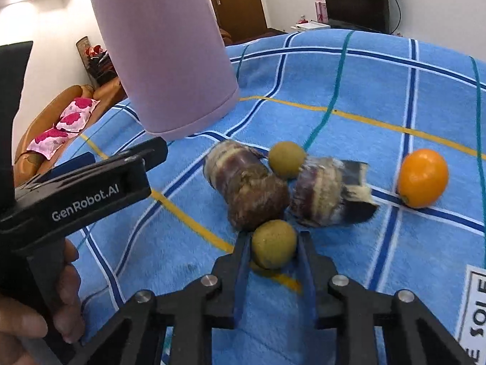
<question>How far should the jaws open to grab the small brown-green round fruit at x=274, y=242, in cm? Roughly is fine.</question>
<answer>2 centimeters</answer>
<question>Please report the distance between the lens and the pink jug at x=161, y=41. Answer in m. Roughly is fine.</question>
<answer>0.16 meters</answer>
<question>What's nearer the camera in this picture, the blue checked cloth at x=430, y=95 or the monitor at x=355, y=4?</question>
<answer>the blue checked cloth</answer>
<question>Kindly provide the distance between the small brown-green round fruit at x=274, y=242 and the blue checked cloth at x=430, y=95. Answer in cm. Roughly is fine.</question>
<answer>20 centimeters</answer>
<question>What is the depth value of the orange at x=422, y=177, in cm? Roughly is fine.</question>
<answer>11 centimeters</answer>
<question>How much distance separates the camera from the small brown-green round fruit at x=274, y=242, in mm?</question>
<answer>106 millimeters</answer>
